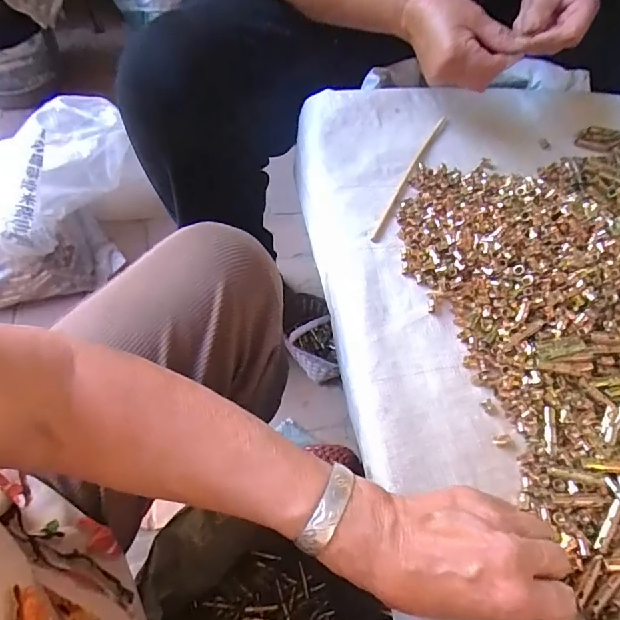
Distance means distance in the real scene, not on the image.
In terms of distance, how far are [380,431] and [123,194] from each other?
2.456 ft

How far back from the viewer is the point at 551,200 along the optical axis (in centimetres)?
46.4

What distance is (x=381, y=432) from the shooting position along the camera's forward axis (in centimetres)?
36.7

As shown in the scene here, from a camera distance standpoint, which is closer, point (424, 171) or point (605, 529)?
point (605, 529)

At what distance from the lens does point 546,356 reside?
39.2cm

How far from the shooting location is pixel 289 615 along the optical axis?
1.811 ft

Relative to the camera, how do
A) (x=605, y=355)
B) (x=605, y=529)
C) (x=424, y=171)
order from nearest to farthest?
(x=605, y=529), (x=605, y=355), (x=424, y=171)

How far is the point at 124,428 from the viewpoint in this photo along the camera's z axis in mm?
254

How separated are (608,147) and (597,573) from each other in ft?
1.58

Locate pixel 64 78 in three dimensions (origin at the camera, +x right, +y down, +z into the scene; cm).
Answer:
(-53.1, -50.1, 100.8)

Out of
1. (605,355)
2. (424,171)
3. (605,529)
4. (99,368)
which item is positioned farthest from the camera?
(424,171)

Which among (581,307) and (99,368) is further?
(581,307)

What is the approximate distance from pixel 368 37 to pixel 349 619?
717mm

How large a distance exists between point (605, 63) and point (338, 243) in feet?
1.67

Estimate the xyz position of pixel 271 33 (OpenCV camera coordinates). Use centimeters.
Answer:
(-4.6, -32.6, 54.9)

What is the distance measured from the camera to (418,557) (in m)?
0.27

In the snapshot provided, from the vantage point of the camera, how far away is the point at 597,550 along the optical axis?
33.5cm

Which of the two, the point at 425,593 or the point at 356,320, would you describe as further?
the point at 356,320

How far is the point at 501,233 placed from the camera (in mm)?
435

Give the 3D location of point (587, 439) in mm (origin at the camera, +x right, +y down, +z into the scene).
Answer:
(221, 103, 371)

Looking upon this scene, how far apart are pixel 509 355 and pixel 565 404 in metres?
0.06

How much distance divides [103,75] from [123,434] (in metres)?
1.01

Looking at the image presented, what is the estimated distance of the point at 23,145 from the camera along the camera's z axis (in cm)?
87.3
